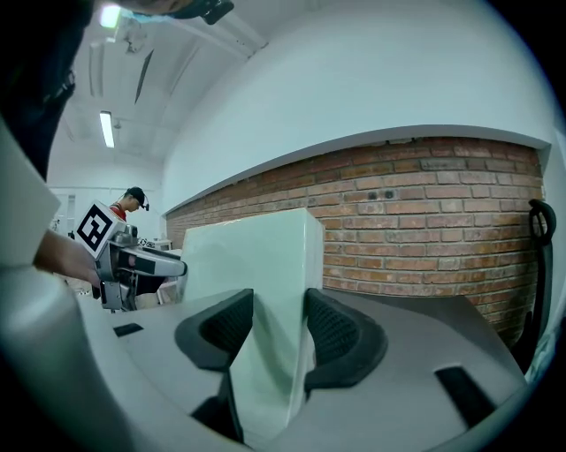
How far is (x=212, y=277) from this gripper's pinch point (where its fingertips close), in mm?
68

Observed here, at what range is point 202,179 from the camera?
1135 millimetres

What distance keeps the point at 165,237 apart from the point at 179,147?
8.310ft

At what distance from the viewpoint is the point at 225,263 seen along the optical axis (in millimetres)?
120

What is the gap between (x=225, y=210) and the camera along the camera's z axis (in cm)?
113.4

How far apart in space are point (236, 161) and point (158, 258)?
0.819 m

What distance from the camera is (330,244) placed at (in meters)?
0.622

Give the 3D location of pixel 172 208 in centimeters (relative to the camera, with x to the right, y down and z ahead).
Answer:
(-196.3, -26.0, 202.5)

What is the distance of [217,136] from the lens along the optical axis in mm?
999

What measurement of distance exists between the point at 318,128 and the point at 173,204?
7.869 feet

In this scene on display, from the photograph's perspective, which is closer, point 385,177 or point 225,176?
point 385,177

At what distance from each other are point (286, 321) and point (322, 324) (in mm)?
32

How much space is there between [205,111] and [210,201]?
1.178m

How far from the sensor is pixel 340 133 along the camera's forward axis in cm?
44.5

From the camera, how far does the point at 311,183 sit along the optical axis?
26.48 inches

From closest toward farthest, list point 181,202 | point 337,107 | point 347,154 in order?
1. point 337,107
2. point 347,154
3. point 181,202

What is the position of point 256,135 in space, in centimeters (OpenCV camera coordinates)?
(-15.2, -52.8, 71.1)

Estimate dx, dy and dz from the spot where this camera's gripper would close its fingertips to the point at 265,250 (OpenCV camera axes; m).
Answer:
(-0.006, -0.031, 0.002)

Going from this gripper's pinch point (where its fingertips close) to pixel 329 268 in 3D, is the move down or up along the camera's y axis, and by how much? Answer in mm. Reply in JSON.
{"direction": "down", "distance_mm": 175}

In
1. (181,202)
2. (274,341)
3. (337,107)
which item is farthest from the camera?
(181,202)

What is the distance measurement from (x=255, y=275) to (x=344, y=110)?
2.166 ft

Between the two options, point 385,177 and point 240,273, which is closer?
point 240,273

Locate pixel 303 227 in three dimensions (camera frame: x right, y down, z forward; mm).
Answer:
(18, 3, 105)

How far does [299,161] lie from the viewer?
708 mm

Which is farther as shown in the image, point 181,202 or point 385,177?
point 181,202

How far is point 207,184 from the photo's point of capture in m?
1.073

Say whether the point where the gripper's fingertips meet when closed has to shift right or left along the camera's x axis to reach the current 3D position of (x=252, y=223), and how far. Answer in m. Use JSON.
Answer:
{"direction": "left", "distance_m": 0.019}
